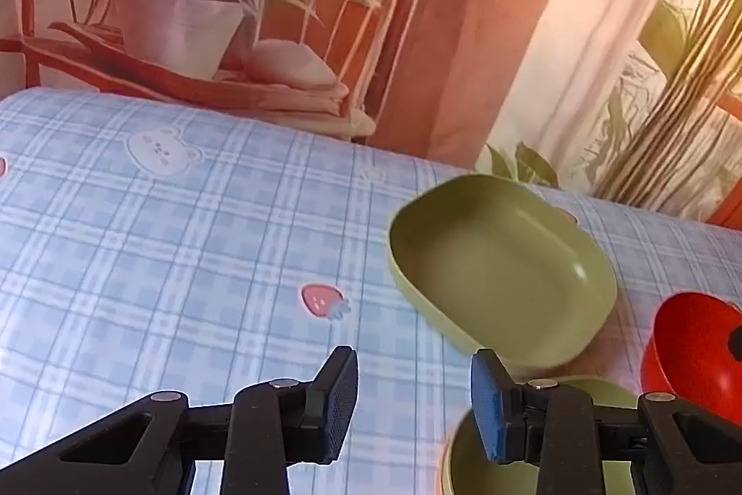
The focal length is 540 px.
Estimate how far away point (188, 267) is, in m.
0.31
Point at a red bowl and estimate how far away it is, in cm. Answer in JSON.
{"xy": [688, 358], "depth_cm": 34.8}
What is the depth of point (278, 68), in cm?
49.1
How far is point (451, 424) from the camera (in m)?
0.28
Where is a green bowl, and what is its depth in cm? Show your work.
Position in the image: (492, 263)
Edge pixels: (418, 197), (585, 346)
Size in pixels = sqrt((585 - 418)^2 + (346 - 197)^2) = 224 px
Real size ≈ 14.6 cm
Distance from the camera = focal length * real size / size in pixels = 540 * 14.6 / 224 = 35.2 cm
